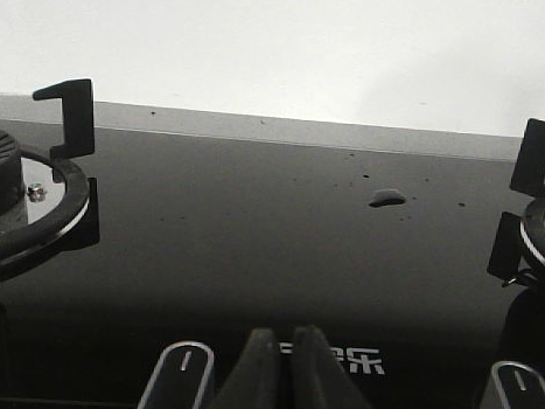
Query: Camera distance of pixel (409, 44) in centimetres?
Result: 52.9
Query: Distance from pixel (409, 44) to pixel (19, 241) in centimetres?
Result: 38.3
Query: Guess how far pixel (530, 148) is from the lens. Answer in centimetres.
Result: 37.2
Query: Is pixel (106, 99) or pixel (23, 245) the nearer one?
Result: pixel (23, 245)
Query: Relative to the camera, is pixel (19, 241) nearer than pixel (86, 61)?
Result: yes
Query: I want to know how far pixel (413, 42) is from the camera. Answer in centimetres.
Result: 52.8
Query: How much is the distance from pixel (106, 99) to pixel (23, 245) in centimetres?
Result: 28.7
